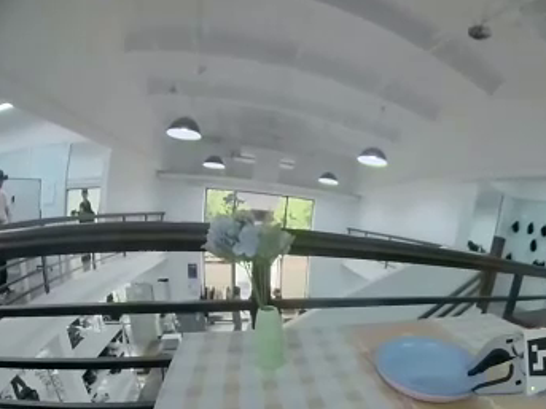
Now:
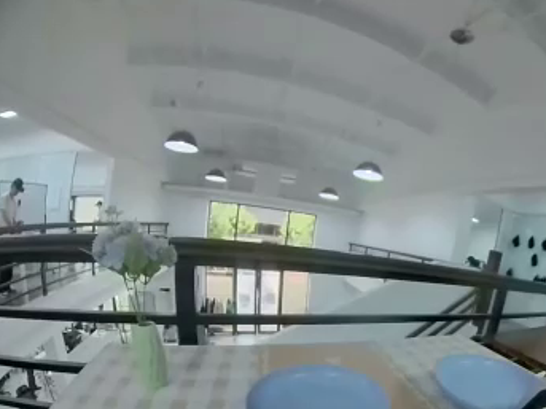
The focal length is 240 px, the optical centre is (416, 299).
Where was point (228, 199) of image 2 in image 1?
[225, 186]
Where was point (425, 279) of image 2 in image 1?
[463, 265]
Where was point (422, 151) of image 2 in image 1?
[425, 138]
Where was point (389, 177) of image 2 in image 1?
[393, 163]
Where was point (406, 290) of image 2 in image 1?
[418, 274]
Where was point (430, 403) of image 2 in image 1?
hidden
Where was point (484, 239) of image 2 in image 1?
[484, 224]
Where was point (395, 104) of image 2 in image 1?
[400, 90]
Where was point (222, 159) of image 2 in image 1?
[220, 146]
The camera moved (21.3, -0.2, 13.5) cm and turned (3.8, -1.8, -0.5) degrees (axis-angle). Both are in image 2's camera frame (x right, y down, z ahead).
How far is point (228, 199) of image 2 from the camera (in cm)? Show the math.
In image 1: (225, 186)
Lens distortion: too large to triangulate
Depth ≈ 467.8 cm
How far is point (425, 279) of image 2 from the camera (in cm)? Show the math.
In image 1: (463, 265)
Lens distortion: small
Corrected for the turn = (463, 265) rotated by (-3.8, 1.8, 0.5) degrees = (471, 281)
Shift in x = 471 − 425 = 46 px
Pixels from centre = 471 − 416 = 55 px
Depth = (focal length × move right − pixels from centre × move ahead) ÷ shift = (240 × 21.3 − 55 × 13.5) ÷ 46 = (5112 − 742.5) ÷ 46 = 4369.5 ÷ 46 = 95.0 cm
